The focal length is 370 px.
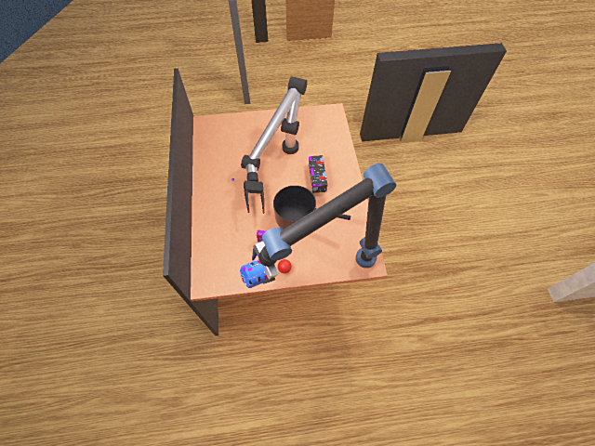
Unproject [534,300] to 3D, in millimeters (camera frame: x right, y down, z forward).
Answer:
(1468, 482, 2280)

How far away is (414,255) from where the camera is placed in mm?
2425

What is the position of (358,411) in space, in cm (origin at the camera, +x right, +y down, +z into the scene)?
(32.8, 101.4, 197.8)

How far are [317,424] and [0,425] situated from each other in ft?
5.493

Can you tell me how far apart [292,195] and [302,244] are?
0.856 ft

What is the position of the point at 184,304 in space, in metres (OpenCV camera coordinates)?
(-0.695, 0.501, 2.260)

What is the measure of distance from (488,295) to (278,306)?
1.313 m

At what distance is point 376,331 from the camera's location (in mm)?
2185

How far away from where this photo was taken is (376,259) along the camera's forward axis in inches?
65.08

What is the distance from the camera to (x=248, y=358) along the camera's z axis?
2.108 metres

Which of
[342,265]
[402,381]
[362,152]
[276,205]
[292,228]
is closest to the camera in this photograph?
[292,228]

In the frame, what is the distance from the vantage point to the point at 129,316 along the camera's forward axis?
222.3 centimetres

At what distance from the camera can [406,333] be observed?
85.83 inches

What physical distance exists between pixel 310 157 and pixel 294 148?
125mm

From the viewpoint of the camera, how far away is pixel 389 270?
2.373 meters

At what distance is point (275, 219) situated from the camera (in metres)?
1.782

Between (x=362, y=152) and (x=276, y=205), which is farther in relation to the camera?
(x=362, y=152)

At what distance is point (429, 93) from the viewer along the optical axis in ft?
8.148

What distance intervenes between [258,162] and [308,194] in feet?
0.998

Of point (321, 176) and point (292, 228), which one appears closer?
point (292, 228)

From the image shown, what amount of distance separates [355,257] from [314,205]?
1.017 feet

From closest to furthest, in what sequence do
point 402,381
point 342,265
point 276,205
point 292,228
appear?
1. point 292,228
2. point 342,265
3. point 276,205
4. point 402,381

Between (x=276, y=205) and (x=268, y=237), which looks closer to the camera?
(x=268, y=237)
